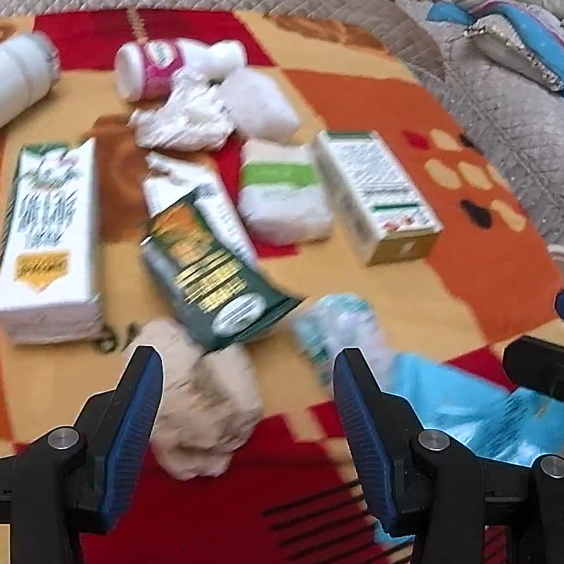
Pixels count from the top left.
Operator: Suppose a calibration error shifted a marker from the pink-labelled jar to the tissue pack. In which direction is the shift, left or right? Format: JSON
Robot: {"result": "right"}
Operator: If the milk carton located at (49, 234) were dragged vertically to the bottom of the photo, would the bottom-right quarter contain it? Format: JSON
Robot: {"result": "no"}
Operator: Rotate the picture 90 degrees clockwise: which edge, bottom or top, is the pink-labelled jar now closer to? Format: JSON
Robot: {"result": "top"}
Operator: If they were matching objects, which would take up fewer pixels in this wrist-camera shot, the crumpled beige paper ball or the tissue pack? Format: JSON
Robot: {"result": "the tissue pack"}
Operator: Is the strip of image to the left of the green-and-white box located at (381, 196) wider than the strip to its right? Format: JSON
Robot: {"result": "yes"}
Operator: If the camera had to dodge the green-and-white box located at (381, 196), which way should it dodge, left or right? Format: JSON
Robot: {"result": "left"}
